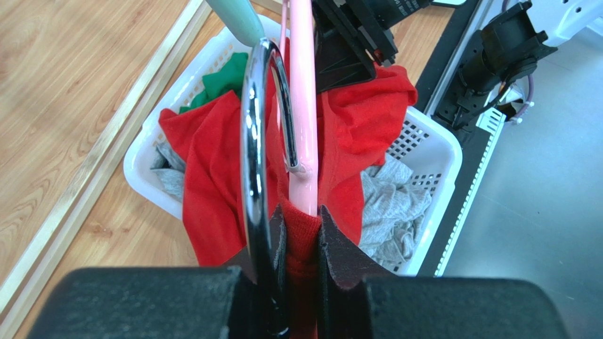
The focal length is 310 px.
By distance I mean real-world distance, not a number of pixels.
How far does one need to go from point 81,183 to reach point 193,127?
16.7 cm

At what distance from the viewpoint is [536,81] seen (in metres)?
0.555

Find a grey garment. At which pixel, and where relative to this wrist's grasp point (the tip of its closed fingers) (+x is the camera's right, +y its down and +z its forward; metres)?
[396,205], offset (0.106, 0.018, 0.203)

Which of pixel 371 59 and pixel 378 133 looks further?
pixel 378 133

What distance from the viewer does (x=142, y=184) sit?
0.323m

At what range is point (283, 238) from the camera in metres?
0.100

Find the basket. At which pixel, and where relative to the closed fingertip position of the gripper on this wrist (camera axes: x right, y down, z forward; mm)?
(145, 159), offset (-179, -34, 192)

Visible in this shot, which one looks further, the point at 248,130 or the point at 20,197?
the point at 20,197

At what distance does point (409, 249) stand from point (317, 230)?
272 mm

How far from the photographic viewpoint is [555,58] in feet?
1.880

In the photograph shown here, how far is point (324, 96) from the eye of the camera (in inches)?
12.00

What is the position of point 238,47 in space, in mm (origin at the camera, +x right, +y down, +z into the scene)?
(-88, -163, 398)

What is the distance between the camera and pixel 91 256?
39.6 cm

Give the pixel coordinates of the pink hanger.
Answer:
(303, 92)

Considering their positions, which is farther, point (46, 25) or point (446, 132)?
point (46, 25)

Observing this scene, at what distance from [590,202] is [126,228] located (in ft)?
2.408

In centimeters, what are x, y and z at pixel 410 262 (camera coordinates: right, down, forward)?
(11.9, 10.3, 34.8)

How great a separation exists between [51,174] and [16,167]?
0.143 ft

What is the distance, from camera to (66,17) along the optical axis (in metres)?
0.459

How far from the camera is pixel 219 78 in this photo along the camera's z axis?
13.98 inches
